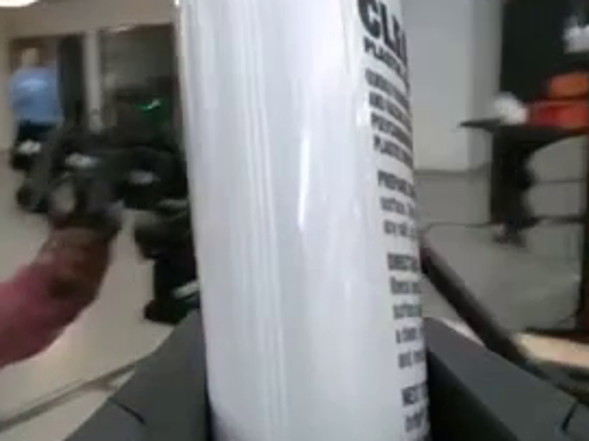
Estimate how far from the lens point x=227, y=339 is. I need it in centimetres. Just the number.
7.8
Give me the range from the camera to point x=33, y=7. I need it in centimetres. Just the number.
519.3
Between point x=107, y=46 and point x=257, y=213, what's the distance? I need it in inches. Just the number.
214.3
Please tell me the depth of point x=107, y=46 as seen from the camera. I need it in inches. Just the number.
203.8
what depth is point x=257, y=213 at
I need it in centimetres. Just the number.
7.8
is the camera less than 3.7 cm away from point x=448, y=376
No
